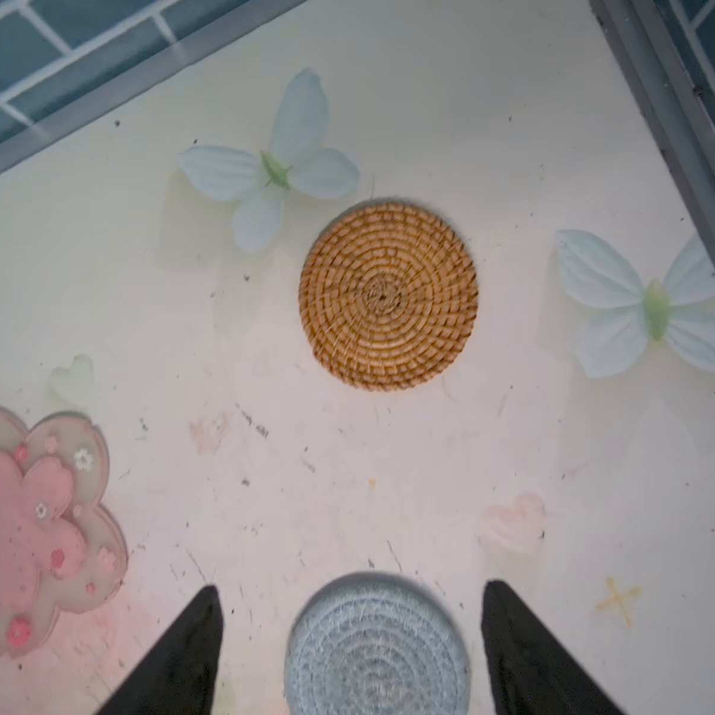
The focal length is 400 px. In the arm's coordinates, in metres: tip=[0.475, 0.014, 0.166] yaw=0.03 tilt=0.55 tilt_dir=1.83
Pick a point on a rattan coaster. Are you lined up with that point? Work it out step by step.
Rattan coaster: pixel (386, 294)
Where the gripper would land: (378, 476)
Error right in the picture ≈ 0.006 m
Error up in the picture ≈ 0.106 m
Picture right, in the arm's axes = (cos(yaw), sin(yaw)) = (cos(0.03), sin(0.03)) = (1.000, 0.030)
Picture up, in the arm's axes = (-sin(yaw), cos(yaw)) = (-0.030, 1.000)
Move = error right × picture right + error up × picture up = 0.006 × (1.000, 0.030) + 0.106 × (-0.030, 1.000) = (0.003, 0.106) m
New position = tip + move = (0.475, 0.014) + (0.003, 0.106) = (0.478, 0.120) m
Length of the move = √(0.003² + 0.106²) = 0.106 m
Lined up (within 0.02 m)? 0.106 ≥ 0.02, so no
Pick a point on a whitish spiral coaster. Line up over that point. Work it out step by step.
Whitish spiral coaster: pixel (375, 659)
Where the gripper would land: (378, 476)
Error right in the picture ≈ -0.002 m
Error up in the picture ≈ -0.102 m
Picture right, in the arm's axes = (cos(yaw), sin(yaw)) = (cos(0.03), sin(0.03)) = (1.000, 0.030)
Picture up, in the arm's axes = (-sin(yaw), cos(yaw)) = (-0.030, 1.000)
Move = error right × picture right + error up × picture up = -0.002 × (1.000, 0.030) + (-0.102) × (-0.030, 1.000) = (0.001, -0.102) m
New position = tip + move = (0.475, 0.014) + (0.001, -0.102) = (0.476, -0.088) m
Length of the move = √(0.001² + (-0.102)²) = 0.102 m
Lined up before moving (within 0.02 m)? 0.102 ≥ 0.02, so no
